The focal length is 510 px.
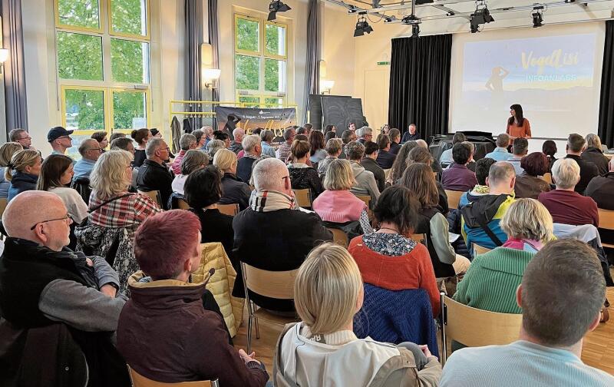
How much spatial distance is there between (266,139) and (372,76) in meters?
8.71

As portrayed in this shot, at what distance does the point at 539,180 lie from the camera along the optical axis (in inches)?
191

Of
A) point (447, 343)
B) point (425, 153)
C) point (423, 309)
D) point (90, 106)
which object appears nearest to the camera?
point (423, 309)

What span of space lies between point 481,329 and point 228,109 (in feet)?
31.3

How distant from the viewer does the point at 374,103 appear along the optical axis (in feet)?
52.1

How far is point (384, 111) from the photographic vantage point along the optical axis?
15.7 metres

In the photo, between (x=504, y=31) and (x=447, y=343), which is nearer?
(x=447, y=343)

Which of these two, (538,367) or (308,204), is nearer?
(538,367)

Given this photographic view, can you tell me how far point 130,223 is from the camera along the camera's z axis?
3045 millimetres

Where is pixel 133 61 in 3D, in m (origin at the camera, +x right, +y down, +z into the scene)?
(-3.62, -2.74, 10.67)

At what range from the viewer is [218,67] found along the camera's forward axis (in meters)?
11.8

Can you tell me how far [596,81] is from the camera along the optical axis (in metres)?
11.7

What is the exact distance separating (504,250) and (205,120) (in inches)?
389

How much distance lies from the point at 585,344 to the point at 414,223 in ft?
6.33

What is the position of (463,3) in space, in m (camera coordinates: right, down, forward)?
(4.06, -4.92, 13.27)

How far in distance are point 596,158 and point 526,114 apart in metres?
6.83

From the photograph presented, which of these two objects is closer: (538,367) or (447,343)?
(538,367)

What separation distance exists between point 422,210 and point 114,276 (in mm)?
1988

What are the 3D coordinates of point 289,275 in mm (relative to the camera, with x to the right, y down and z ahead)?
(-95, 450, 2822)

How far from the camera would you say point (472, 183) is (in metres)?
5.32

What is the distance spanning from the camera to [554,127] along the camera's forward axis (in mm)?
12352

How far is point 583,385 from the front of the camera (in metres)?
1.13

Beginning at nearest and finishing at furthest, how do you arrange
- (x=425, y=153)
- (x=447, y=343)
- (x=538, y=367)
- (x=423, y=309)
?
(x=538, y=367)
(x=423, y=309)
(x=447, y=343)
(x=425, y=153)
